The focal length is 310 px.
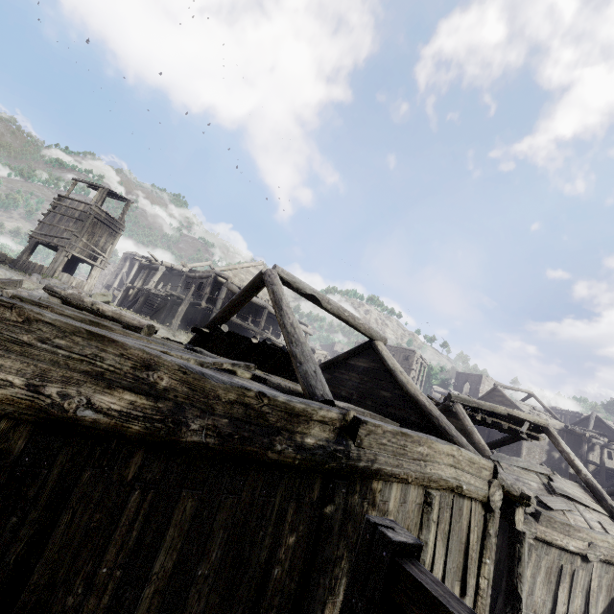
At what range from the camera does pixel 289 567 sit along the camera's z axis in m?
3.82

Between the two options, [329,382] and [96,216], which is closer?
[329,382]

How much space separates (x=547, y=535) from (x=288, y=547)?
10.9m

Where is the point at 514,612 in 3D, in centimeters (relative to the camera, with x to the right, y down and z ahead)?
(490, 721, 725)

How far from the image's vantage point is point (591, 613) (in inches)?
385

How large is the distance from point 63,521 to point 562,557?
14.3 m

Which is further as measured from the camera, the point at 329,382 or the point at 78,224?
the point at 78,224

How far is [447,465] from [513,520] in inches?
151

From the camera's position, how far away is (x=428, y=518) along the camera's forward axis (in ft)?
17.5

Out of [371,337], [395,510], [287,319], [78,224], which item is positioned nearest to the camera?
[395,510]

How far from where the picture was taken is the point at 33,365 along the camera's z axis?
252 centimetres

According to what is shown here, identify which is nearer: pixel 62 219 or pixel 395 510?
pixel 395 510

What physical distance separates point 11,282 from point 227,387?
3047 mm

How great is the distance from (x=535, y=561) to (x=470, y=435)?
4.30 metres

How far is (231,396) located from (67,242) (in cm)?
2565

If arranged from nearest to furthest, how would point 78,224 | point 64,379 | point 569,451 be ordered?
1. point 64,379
2. point 569,451
3. point 78,224

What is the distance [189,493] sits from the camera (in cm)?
324

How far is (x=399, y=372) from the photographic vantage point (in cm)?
959

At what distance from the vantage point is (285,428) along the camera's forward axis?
3.90 meters

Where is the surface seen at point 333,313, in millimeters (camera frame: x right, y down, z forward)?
(882, 209, 10266)

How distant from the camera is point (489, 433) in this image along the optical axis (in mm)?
37656

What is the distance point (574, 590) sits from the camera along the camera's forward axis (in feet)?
32.3

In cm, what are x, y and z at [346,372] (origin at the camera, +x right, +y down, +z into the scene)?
(149, 247, 1152)
